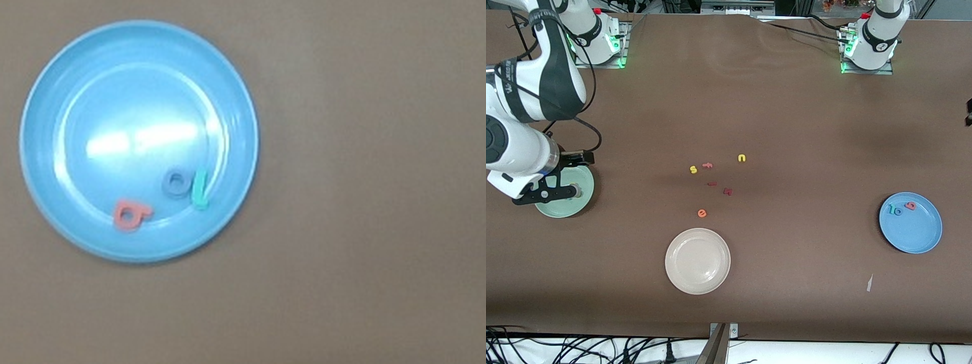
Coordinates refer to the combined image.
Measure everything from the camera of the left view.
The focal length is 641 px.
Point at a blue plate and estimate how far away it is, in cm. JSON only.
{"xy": [106, 109], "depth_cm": 54.4}
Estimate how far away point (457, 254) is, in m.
0.55
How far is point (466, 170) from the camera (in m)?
0.54
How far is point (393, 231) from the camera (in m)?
0.55
